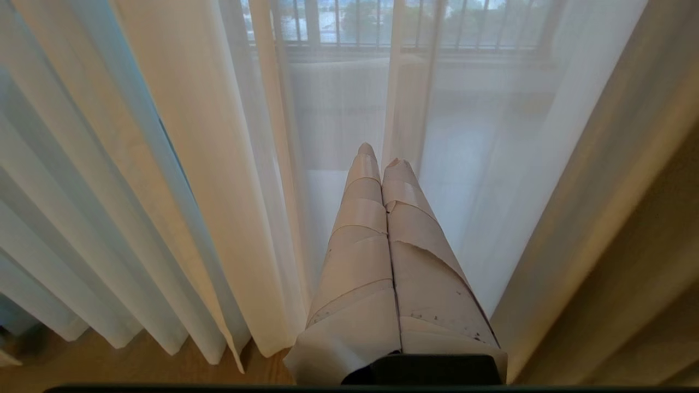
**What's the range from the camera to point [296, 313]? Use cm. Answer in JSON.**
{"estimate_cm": 115.4}

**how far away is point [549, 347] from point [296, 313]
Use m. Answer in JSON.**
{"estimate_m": 0.768}

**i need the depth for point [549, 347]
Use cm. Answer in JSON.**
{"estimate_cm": 101.9}

